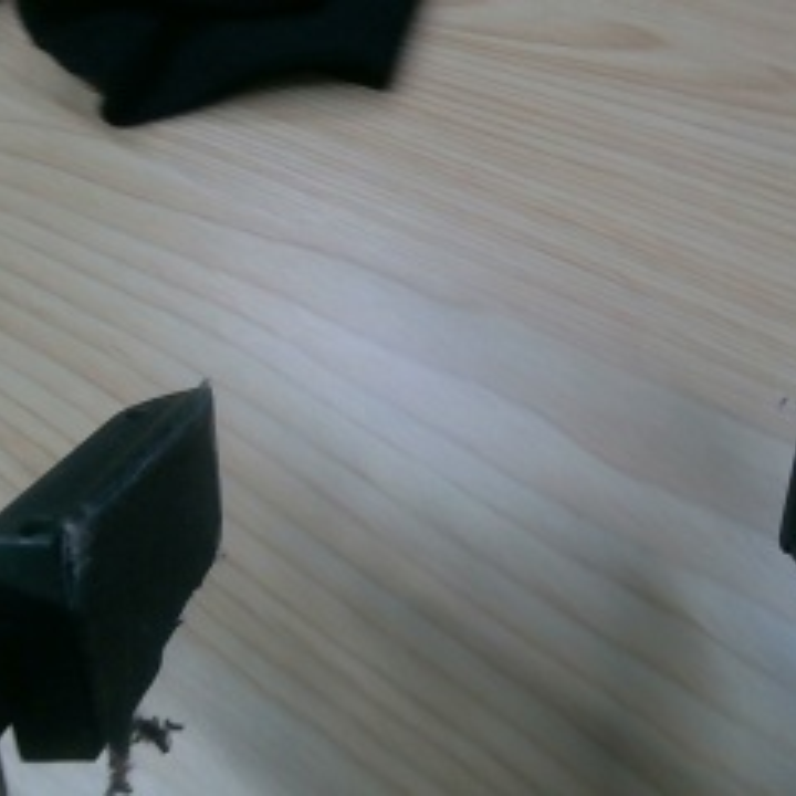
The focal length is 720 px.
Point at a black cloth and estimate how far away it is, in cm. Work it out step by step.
Pixel: (170, 54)
Opposite edges: (58, 63), (396, 63)
Size in pixels = 396 − 58 = 338 px
Actual size ≈ 9.1 cm
Depth = focal length × actual size / size in pixels = 720 × 9.1 / 338 = 19.4 cm
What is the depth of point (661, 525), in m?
0.128
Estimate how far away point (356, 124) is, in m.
0.180
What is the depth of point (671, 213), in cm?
16.0
